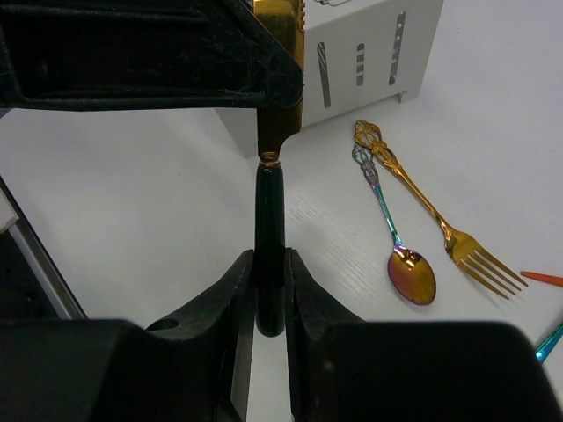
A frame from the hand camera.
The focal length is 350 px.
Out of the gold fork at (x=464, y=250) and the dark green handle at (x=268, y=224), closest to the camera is the dark green handle.
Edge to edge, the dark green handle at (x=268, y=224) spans 1.1 cm.
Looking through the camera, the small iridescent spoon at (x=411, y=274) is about 27.8 cm away.
